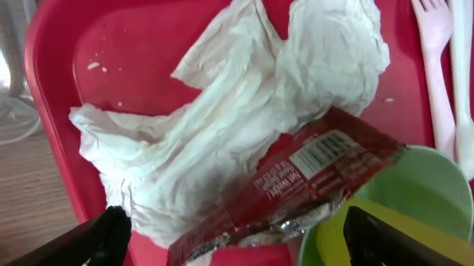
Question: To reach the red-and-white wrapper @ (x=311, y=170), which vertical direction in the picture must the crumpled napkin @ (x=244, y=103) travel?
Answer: down

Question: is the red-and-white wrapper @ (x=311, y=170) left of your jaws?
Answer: no

